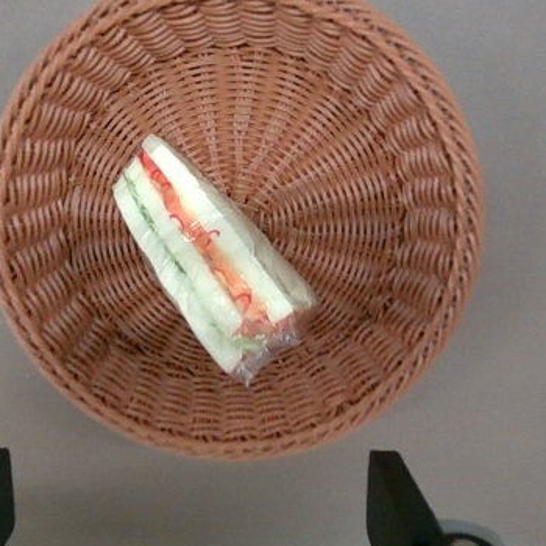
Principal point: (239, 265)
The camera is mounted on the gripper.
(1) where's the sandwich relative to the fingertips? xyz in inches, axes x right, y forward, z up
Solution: -0.2, 5.9, 2.1
